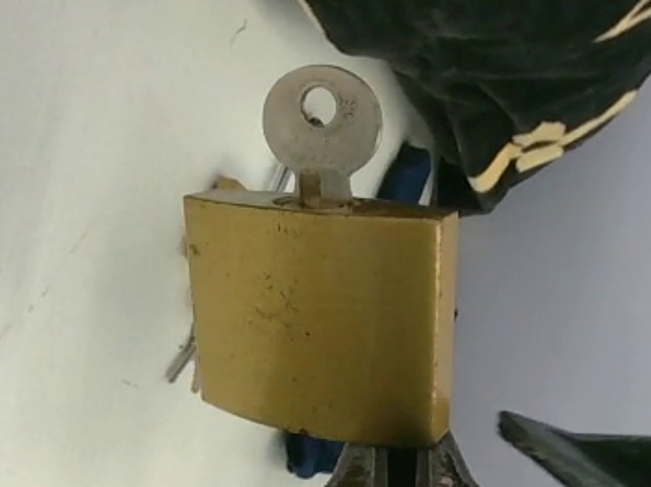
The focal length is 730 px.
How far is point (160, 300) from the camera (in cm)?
34.4
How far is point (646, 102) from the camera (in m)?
0.717
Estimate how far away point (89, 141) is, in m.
0.279
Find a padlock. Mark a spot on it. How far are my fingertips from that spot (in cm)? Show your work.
Where the fingertips would meet: pixel (404, 436), depth ≈ 14.9 cm
Padlock: pixel (319, 287), depth ≈ 12.0 cm
Forward = object depth - fingertip depth = 12.0 - 14.9 = -2.9 cm
Right of the fingertips ≈ -1.3 cm
Down from the fingertips ≈ -2.8 cm
Total distance = √(forward² + right² + down²) = √((-2.9)² + (-1.3)² + (-2.8)²) = 4.2 cm
